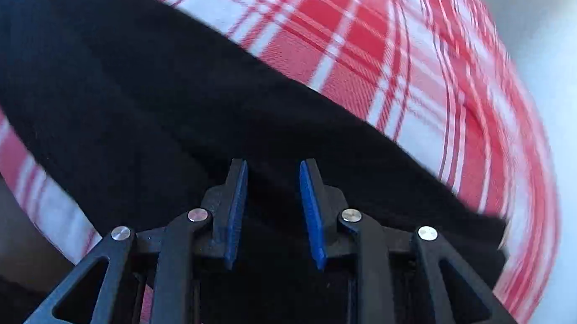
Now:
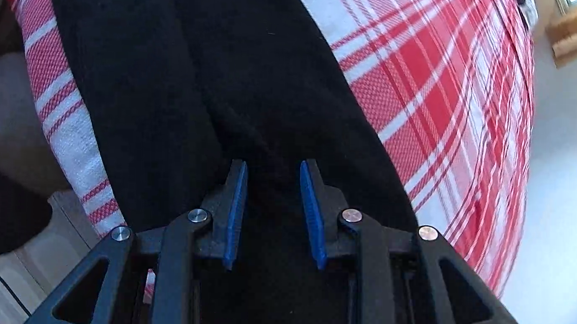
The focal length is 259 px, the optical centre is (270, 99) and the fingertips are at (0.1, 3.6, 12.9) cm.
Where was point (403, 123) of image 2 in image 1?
[332, 66]
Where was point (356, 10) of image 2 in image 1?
out of view
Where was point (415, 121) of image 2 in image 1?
[345, 59]
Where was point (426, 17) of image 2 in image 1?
out of view
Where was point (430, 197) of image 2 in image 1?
[404, 119]
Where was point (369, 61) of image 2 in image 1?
[269, 30]
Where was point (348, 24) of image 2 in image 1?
[237, 10]
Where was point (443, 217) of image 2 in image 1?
[432, 131]
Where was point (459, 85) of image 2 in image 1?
[385, 15]
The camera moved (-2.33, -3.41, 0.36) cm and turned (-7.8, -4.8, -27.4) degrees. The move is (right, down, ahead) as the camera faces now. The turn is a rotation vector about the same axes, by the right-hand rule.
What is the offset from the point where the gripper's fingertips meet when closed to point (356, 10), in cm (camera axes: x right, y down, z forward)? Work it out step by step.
Same point in image 1: out of view, so can't triangulate
Depth by eye ≈ 15.8 cm
Right of the camera ≈ 5.7 cm
Down from the camera ≈ -5.9 cm
Offset = (right, down, depth) - fingertips = (5.7, -5.9, 15.8) - (0.1, 3.6, 12.9) = (5.6, -9.5, 2.9) cm
Between the fingers? no
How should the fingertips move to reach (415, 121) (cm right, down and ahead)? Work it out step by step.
Same point in image 1: (345, 59)
Lens distortion: significant, but it mostly cancels in the depth
Corrected for the turn = (345, 59) rotated by (7.8, 4.8, 27.4) degrees = (389, 68)
Disparity in y = 68 - 121 = -53 px
Pixels from centre = 68 - 99 = -31 px
Depth = (focal length · move down - pixels from centre · move ahead) / disparity = (259 · (-3.41) - (-31) · 0.36) / (-53) = (-883.19 - (-11.16)) / (-53) = -872.03 / (-53) = 16.5 cm
Right of the camera ≈ 10.5 cm
Down from the camera ≈ 1.6 cm
Offset = (right, down, depth) - fingertips = (10.5, 1.6, 16.5) - (0.1, 3.6, 12.9) = (10.4, -2.0, 3.6) cm
Between the fingers? no
